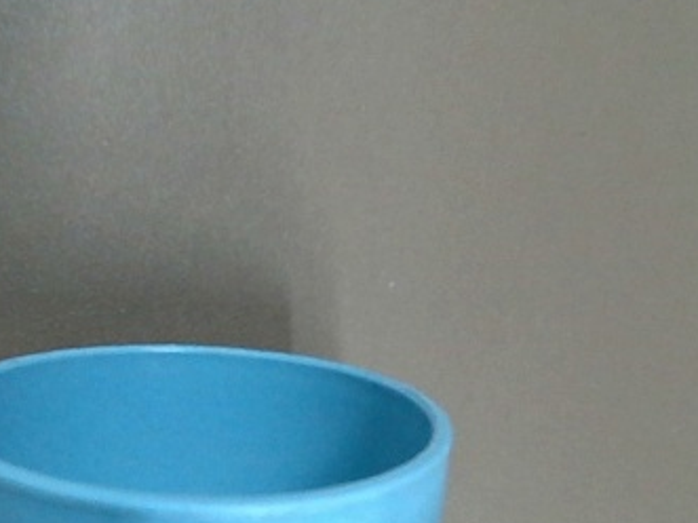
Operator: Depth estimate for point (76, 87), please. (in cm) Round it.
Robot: 16
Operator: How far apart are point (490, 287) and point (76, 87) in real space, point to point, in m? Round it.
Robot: 0.10
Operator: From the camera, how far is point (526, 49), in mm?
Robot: 200
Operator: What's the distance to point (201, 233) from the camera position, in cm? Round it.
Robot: 17
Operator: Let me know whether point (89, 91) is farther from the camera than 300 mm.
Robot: no
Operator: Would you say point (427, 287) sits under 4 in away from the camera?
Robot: no
